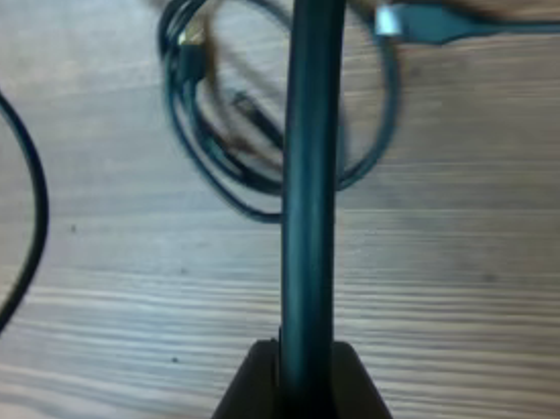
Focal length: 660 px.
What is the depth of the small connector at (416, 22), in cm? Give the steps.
Physical span ≈ 5.0 cm
Endpoints: (375, 22), (487, 22)
Span in pixels = 487 - 375 = 112 px
Depth = focal length · physical span / span in pixels = 660 · 5.0 / 112 = 29.5 cm
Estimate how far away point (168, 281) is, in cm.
41.2
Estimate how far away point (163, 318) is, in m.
0.425
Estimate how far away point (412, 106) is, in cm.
32.0
